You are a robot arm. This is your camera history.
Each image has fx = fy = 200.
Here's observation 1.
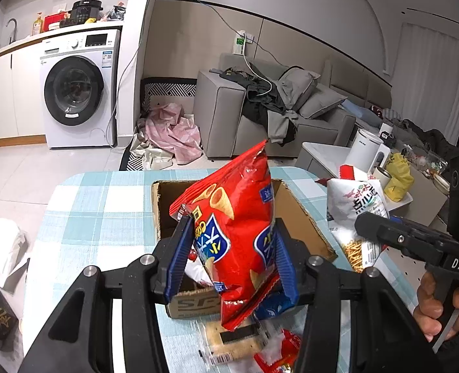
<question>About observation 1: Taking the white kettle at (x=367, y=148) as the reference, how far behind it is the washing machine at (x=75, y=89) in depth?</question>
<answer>0.41 meters</answer>
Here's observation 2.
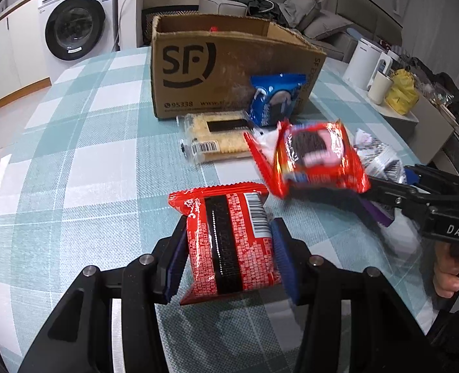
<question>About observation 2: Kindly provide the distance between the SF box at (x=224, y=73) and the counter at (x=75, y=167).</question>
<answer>0.22 meters</answer>
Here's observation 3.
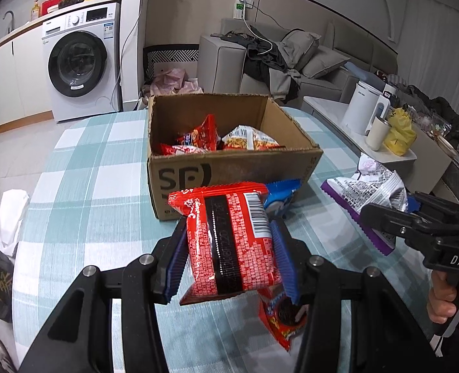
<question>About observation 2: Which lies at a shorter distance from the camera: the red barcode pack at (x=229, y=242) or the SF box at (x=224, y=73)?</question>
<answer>the red barcode pack</answer>
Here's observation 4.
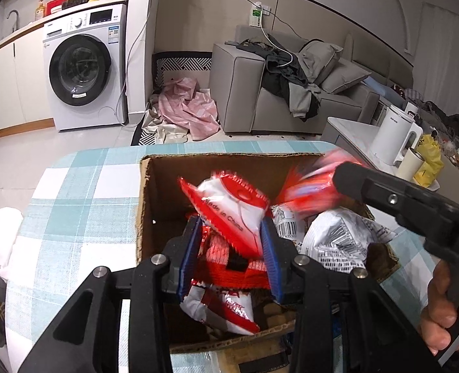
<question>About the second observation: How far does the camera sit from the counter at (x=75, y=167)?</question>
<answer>0.18 meters</answer>
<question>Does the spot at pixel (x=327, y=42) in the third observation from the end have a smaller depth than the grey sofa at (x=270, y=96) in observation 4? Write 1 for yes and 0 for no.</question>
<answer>0</answer>
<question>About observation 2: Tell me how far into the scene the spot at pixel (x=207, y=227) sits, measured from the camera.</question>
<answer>0.10 meters</answer>
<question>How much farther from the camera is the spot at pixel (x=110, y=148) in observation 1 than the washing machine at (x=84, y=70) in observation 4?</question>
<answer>0.58 meters</answer>
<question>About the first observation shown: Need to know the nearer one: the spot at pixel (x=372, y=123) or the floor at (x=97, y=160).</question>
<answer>the floor at (x=97, y=160)</answer>
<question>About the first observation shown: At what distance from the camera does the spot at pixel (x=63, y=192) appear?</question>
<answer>0.40 meters</answer>
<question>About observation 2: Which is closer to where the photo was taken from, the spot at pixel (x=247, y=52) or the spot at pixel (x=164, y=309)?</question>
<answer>the spot at pixel (x=164, y=309)</answer>
